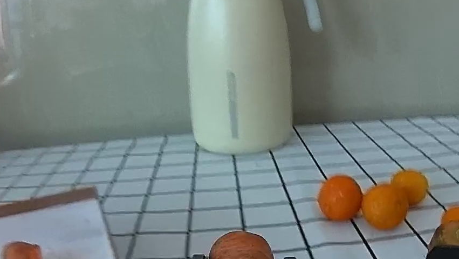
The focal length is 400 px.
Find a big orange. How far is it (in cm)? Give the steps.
Pixel: (384, 201)
Edge pixels: (384, 183), (384, 229)
Apparent size = 229 - 183 = 46 px
Physical size ≈ 3.8 cm
Depth = focal length * physical size / apparent size = 400 * 3.8 / 46 = 33.0 cm
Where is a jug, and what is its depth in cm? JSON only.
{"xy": [240, 97], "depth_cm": 47.5}
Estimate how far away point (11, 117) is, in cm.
60.2
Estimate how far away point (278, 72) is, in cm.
49.1
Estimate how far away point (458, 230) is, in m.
0.171
